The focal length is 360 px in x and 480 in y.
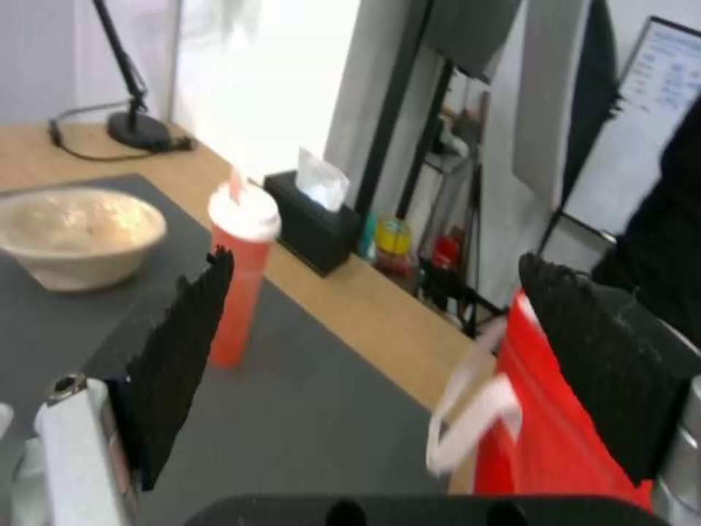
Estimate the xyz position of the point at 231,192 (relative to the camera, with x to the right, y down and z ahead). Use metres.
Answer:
(-0.147, -0.064, 0.432)

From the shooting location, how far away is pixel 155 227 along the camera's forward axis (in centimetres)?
55.6

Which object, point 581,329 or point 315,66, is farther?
point 315,66

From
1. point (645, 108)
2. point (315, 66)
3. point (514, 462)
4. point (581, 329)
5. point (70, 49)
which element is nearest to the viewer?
point (581, 329)

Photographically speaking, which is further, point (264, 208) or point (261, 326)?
point (261, 326)

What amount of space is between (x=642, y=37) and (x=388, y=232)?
205.2cm

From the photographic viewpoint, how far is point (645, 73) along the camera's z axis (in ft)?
6.834

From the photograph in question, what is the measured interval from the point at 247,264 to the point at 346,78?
0.540 meters

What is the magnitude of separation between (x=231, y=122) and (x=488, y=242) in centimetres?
223.3

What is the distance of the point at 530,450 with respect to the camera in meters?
0.258

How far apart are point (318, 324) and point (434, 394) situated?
0.744ft

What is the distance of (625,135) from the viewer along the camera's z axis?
7.145 feet

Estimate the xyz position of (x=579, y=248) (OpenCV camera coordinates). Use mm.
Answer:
(1591, -70, 2467)

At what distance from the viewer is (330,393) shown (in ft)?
1.778

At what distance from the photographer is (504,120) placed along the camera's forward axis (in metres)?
2.494

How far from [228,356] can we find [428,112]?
1128mm

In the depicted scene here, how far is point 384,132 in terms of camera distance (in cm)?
96.0

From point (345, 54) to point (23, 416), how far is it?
0.732 meters

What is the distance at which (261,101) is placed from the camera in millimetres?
941

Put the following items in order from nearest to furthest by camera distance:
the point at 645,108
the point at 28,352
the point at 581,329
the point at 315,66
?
the point at 581,329, the point at 28,352, the point at 315,66, the point at 645,108

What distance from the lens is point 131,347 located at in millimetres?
79

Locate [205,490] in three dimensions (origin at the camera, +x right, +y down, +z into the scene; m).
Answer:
(-0.160, 0.188, 0.386)

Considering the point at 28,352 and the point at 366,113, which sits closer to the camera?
the point at 28,352
